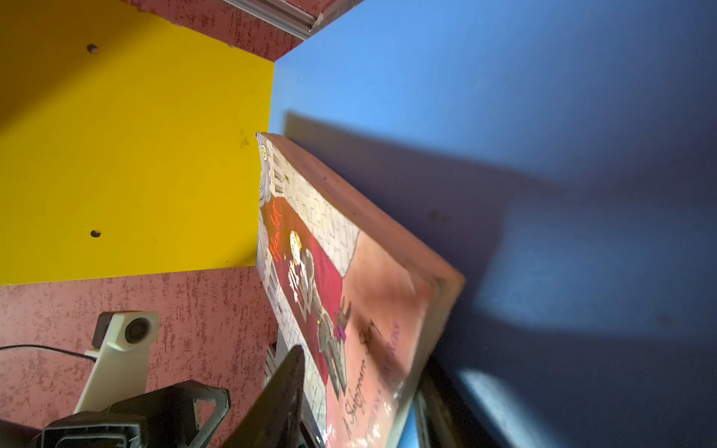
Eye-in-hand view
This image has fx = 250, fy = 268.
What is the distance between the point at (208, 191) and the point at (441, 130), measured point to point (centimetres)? Roughly 23.2cm.
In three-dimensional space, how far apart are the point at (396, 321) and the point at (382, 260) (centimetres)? Roughly 1.6cm.
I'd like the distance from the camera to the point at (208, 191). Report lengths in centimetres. Roughly 24.5cm.
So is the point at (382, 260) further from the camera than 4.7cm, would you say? Yes.
